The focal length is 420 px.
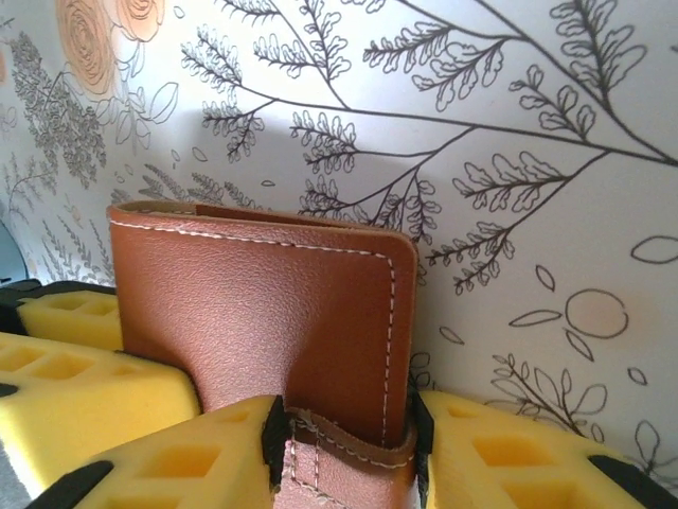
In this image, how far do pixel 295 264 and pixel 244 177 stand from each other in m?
0.042

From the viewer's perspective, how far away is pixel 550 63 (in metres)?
0.060

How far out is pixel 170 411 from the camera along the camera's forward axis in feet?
0.329

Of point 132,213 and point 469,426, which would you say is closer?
point 469,426

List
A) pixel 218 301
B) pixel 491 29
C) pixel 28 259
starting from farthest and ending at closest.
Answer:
pixel 28 259 > pixel 218 301 > pixel 491 29

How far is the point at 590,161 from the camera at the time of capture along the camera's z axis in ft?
0.200

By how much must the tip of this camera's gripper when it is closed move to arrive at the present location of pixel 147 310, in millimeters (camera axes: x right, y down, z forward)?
(-49, -22, 8)

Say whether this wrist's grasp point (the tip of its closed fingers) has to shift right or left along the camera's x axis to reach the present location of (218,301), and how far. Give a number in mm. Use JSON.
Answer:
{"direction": "left", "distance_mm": 29}

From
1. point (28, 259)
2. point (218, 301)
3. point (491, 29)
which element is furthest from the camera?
point (28, 259)

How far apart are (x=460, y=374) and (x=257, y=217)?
5.8 cm

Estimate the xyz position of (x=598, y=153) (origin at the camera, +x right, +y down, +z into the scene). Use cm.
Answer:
(3.8, -1.5, 6.0)

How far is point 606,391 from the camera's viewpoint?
70 millimetres

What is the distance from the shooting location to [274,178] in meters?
0.105

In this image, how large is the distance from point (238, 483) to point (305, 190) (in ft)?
0.206

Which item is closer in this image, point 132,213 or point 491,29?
point 491,29

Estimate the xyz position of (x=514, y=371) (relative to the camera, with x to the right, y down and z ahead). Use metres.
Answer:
(0.034, 0.023, 0.080)

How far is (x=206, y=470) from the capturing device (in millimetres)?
70

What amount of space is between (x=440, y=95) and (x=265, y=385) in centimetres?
7.1

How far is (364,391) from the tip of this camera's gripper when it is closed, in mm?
12

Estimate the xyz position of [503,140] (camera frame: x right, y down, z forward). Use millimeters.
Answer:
(27, -19, 68)

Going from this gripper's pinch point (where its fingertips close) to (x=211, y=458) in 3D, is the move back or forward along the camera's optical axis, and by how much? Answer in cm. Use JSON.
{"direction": "back", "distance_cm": 2.4}

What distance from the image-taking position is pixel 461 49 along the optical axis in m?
0.067

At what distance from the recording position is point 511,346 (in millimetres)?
79

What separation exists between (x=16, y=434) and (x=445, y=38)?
112 mm

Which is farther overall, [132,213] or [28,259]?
[28,259]

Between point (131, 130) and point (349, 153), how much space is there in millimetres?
94

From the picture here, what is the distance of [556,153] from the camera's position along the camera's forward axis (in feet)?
0.208
